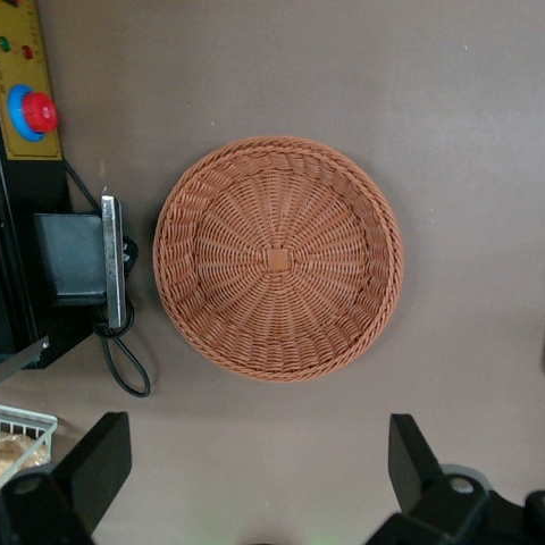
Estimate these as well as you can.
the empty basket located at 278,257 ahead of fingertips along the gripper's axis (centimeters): 39.4
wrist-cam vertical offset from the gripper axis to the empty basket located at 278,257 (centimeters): 1.4 up
